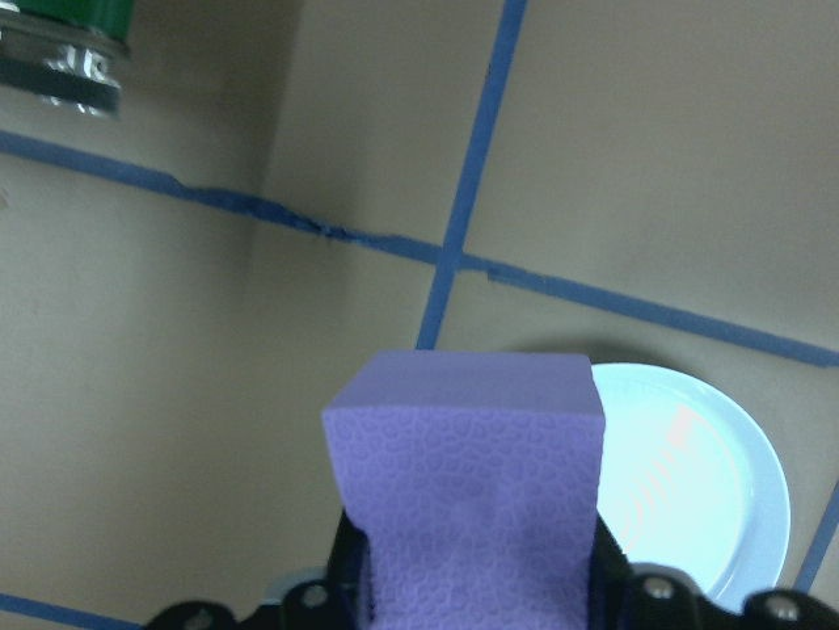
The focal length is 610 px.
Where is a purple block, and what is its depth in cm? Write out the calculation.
Pixel: (467, 453)
Edge pixels: (340, 490), (595, 490)
Span in the image = 595 - 340 = 255 px
Real span ≈ 5.6 cm
Depth = focal length × real span / span in the image = 610 × 5.6 / 255 = 13.4 cm
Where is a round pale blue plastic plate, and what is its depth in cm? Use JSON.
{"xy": [695, 498], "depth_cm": 32.3}
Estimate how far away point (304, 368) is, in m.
0.308
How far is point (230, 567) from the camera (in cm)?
32.7
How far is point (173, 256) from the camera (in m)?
0.297
